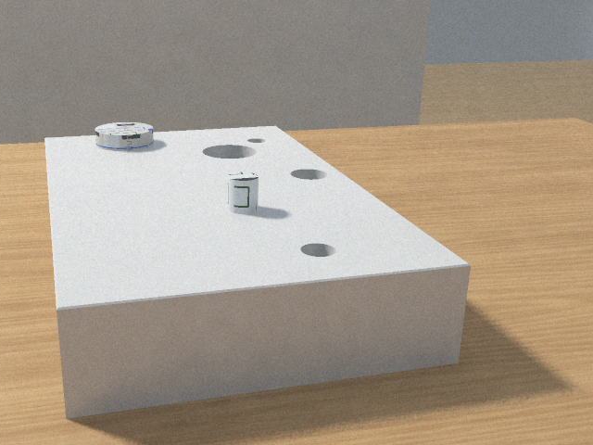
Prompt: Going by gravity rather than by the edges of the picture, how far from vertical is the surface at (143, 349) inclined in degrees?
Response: Around 0 degrees.

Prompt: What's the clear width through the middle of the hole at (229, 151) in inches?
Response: Around 1 inch.

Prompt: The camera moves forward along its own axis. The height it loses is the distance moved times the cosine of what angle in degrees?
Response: Around 70 degrees.

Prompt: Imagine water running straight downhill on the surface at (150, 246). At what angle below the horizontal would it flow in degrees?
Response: Around 0 degrees.

